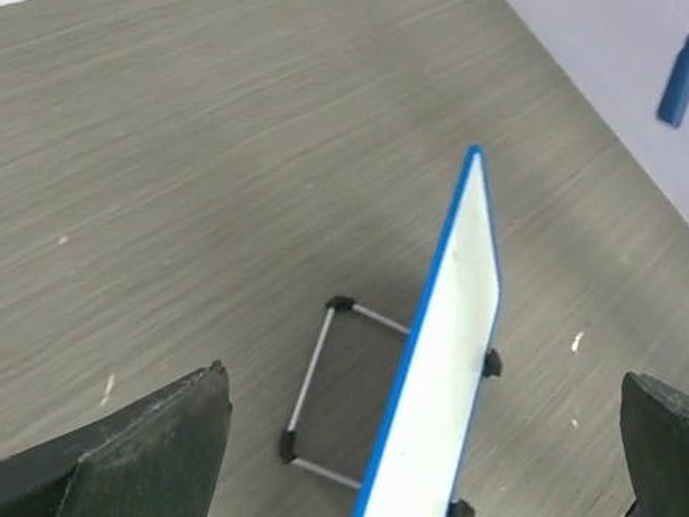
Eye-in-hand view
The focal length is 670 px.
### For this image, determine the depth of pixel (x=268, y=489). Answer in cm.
51.2 centimetres.

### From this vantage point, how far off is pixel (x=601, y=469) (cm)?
61.8 centimetres.

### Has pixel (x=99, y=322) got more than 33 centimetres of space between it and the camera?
Yes.

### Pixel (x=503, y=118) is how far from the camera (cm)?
78.3 centimetres.

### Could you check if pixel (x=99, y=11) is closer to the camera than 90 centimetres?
Yes.

